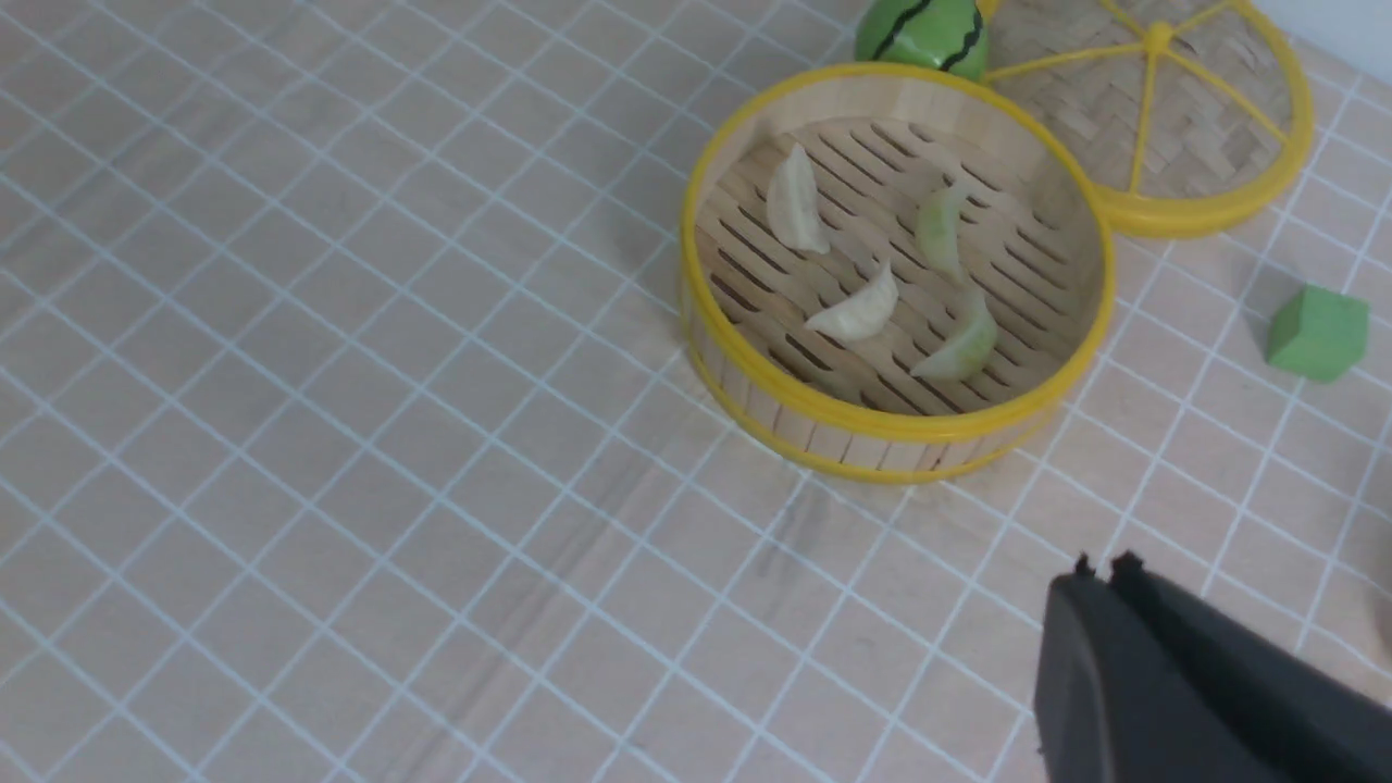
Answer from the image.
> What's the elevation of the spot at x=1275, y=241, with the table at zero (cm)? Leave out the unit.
0.0
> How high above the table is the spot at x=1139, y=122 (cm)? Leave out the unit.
3.0
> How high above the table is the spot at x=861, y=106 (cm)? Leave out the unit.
4.2
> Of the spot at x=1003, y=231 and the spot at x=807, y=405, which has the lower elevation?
spot at x=1003, y=231
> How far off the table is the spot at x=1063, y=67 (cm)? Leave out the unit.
3.4
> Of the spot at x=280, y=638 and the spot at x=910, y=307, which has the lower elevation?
spot at x=280, y=638
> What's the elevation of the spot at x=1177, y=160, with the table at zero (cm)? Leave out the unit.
2.3
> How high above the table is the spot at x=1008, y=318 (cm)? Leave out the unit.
3.3
